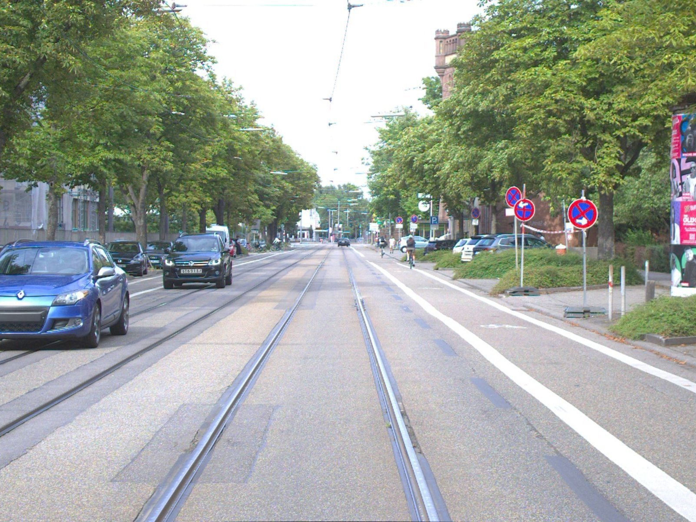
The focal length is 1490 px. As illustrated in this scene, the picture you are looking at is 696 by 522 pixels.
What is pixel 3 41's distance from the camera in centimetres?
3174

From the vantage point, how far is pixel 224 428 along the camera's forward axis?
1173 cm

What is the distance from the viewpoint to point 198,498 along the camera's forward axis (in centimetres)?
846

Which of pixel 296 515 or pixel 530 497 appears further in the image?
pixel 530 497

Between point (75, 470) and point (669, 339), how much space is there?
13.5m

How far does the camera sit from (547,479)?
9571 millimetres

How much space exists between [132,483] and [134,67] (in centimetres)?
3954

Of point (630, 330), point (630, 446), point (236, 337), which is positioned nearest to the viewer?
point (630, 446)

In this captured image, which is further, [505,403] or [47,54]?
[47,54]

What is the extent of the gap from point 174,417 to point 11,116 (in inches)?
1059

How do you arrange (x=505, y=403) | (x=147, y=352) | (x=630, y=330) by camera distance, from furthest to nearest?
(x=630, y=330) > (x=147, y=352) > (x=505, y=403)

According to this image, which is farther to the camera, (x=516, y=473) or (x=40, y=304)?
(x=40, y=304)

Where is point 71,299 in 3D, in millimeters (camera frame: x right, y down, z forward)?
(-3738, 516, 20097)

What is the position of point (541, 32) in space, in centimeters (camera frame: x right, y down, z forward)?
(561, -656, 4320)

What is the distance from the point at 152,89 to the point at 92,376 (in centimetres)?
4109

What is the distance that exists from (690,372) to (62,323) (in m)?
8.33

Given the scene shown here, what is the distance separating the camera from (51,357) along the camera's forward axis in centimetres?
1844

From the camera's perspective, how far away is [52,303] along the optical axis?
65.7ft

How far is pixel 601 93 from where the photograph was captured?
4262 centimetres

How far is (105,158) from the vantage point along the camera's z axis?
2120 inches

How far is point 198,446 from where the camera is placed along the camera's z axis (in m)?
10.8

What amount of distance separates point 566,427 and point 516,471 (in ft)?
8.16

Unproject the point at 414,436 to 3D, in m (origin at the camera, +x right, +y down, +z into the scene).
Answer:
(0.52, 1.35, 11.56)
